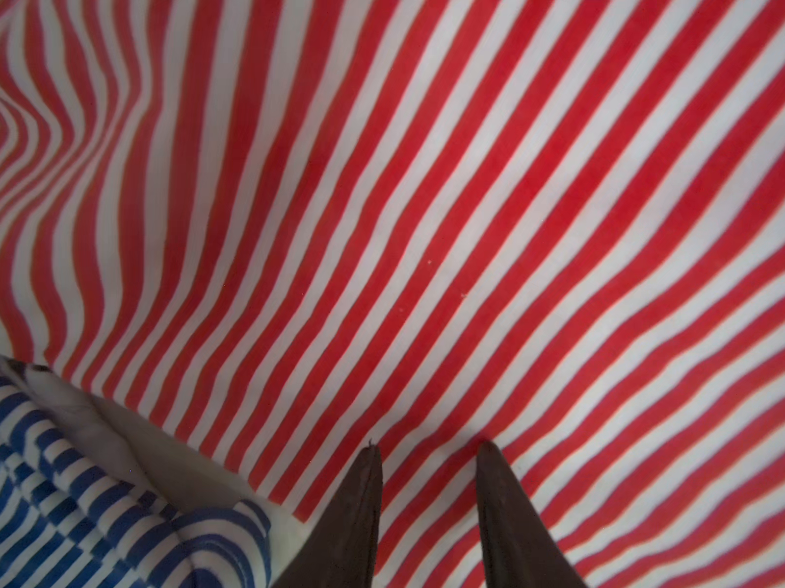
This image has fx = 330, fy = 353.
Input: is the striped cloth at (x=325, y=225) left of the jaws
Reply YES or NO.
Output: YES
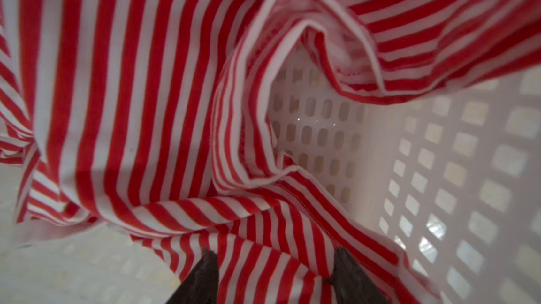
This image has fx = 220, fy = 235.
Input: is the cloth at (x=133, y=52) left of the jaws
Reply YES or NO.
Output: YES
